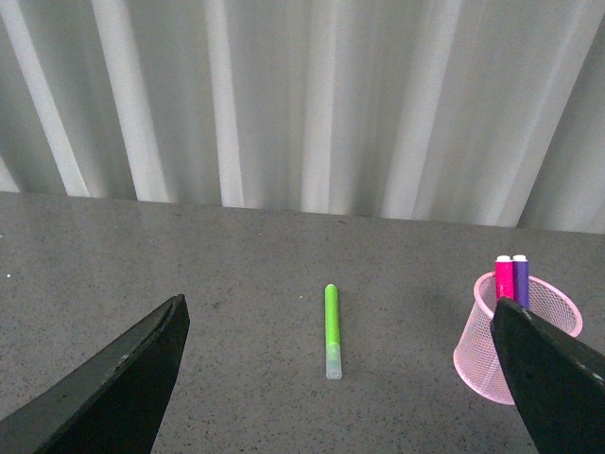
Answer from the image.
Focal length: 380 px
How far forward until the jaws are level with the pink pen at (505, 284)? Along the gripper's pointing direction, the pink pen at (505, 284) lies ahead of the fingertips by 7.6 inches.
How far left or right should I steer the arm to line up with the pink pen at (505, 284)? To be in line with the pink pen at (505, 284), the fingertips should slide 6.9 inches to the right.
